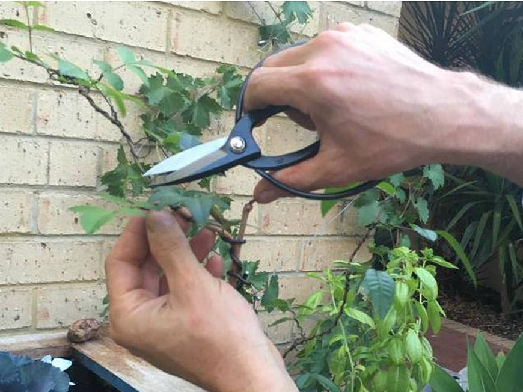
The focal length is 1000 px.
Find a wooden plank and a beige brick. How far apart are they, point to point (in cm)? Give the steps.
Wooden plank: at (157, 390), depth ≈ 137.6 cm
Beige brick: at (65, 217), depth ≈ 151.9 cm
Difference across the image ≈ 29.5 cm
Depth difference = 151.9 - 137.6 = 14.3 cm
Straight-line distance = √(difference across the image² + depth difference²) = √(29.5² + 14.3²) = 32.8 cm
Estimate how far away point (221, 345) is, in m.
0.860
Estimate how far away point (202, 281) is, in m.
0.871
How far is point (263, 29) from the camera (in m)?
1.655
